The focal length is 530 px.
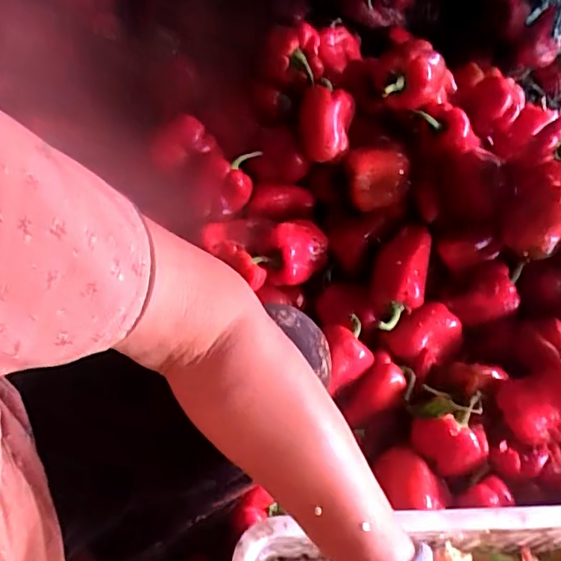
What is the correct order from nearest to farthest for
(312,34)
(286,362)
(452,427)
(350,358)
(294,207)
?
(286,362) < (452,427) < (350,358) < (312,34) < (294,207)

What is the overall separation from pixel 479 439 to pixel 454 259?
0.276 m

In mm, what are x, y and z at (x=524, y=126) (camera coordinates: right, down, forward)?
(418, -264, 877)

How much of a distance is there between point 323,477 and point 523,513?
0.247 metres

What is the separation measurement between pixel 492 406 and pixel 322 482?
40.0 centimetres

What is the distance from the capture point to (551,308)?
74.7cm

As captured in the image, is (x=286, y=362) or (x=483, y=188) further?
(x=483, y=188)

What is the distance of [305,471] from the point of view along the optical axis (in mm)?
304

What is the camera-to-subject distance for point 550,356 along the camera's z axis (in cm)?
69.3

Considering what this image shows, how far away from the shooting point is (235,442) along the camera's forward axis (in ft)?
1.052

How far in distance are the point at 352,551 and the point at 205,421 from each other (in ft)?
0.375

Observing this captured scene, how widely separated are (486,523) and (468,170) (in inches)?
19.90

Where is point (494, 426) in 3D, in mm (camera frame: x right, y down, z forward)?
(263, 180, 624)

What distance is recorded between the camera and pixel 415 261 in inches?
27.94

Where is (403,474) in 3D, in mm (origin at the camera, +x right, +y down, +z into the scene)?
(152, 240, 635)

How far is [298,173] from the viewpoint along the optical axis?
2.744 ft

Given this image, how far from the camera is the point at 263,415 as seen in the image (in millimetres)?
308

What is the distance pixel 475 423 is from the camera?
635 millimetres

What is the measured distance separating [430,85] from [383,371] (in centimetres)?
41.8

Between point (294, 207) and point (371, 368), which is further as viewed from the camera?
point (294, 207)

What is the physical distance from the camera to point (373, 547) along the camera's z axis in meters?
0.293

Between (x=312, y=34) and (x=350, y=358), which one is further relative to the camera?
(x=312, y=34)

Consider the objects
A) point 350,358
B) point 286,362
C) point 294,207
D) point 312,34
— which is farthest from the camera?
point 294,207
